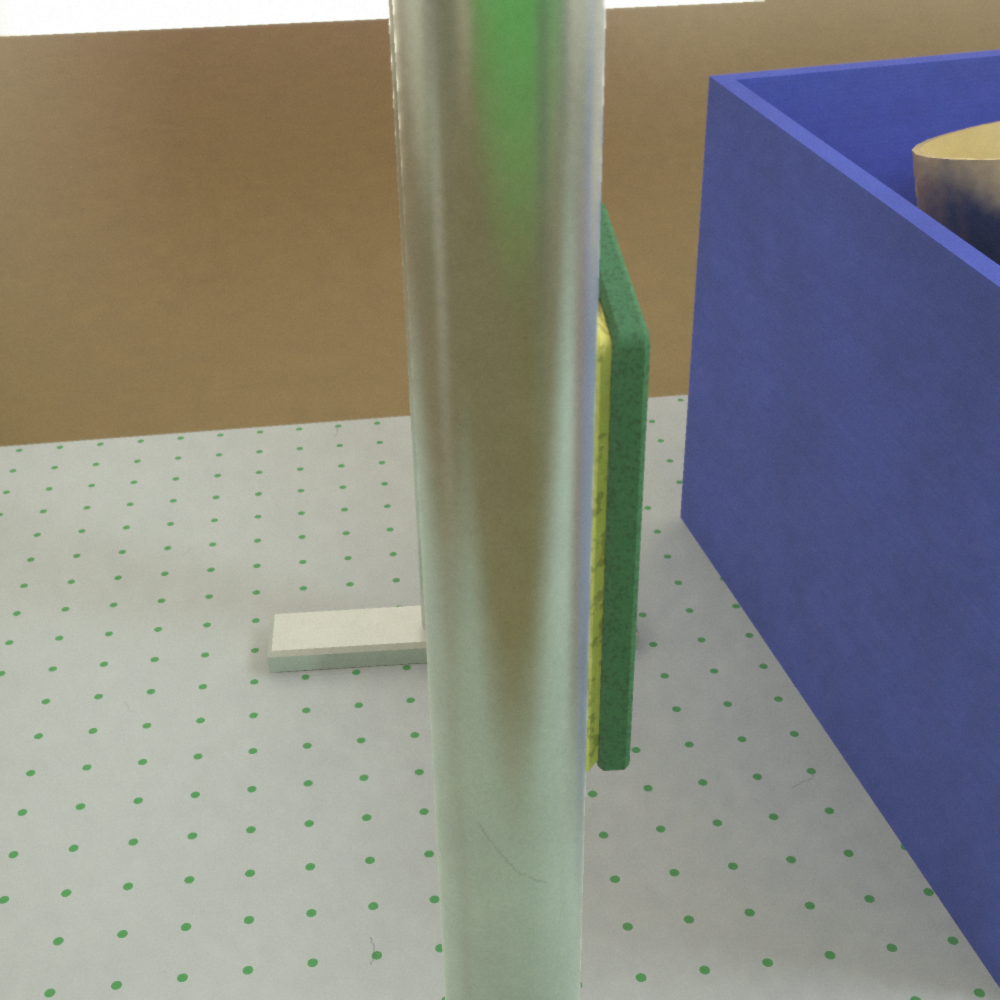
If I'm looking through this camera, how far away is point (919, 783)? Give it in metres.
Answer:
Its depth is about 0.501 meters.
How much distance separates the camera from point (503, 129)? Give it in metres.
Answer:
Somewhere near 0.175 meters.
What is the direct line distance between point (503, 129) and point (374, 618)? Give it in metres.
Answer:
The distance is about 0.460 meters.
